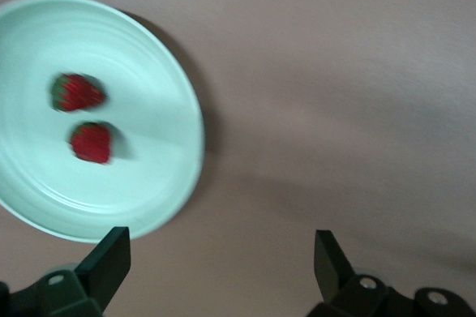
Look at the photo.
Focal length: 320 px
fingertip plane to the mint-green plate at x=37, y=37:
3.4 in
side offset the mint-green plate at x=37, y=37:
left: 5.8 in
range to the strawberry at x=89, y=140 from gripper tips:
5.5 in
the mint-green plate at x=37, y=37 above/below tool axis (wrist cam):
up: 4.9 in
